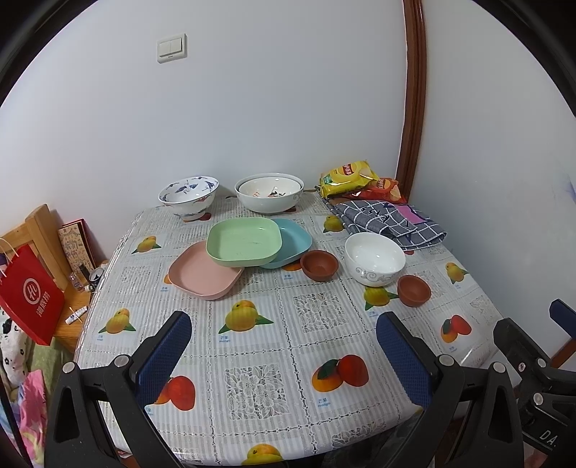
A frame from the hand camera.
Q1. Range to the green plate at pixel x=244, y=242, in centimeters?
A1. 45.2 centimeters

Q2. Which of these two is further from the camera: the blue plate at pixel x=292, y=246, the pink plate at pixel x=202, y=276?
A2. the blue plate

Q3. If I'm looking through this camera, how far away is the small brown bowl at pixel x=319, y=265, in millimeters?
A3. 439 millimeters

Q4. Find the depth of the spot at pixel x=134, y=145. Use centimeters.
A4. 53.3 centimeters

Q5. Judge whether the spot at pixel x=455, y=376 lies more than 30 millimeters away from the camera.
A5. yes

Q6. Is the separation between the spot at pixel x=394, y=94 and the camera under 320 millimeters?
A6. no

